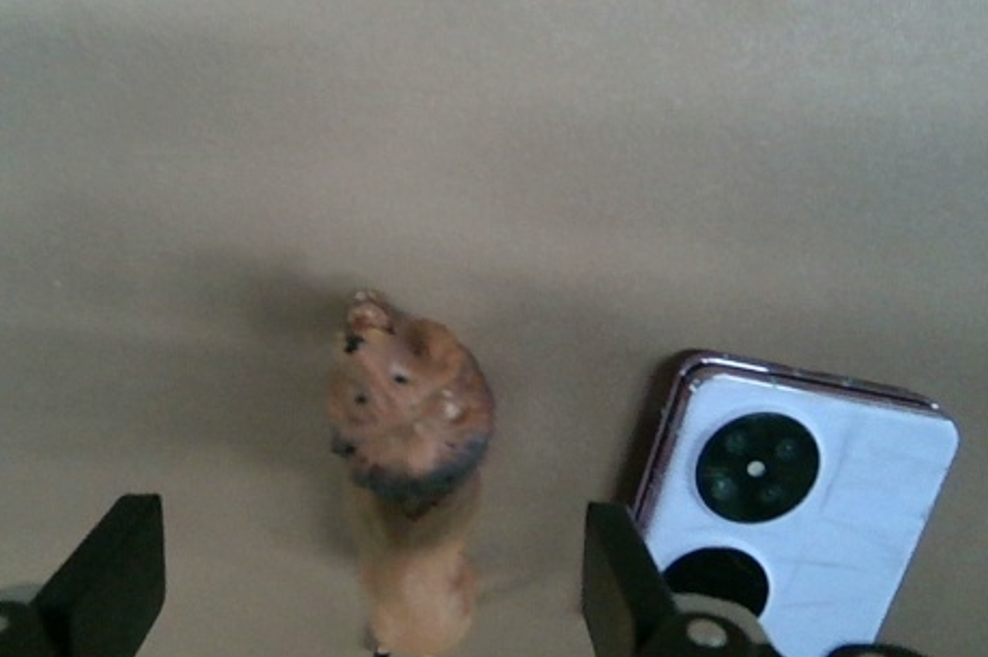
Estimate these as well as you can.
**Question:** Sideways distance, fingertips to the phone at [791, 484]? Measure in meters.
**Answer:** 0.102 meters to the right

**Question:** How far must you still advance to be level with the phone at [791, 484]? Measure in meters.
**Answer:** 0.046 meters

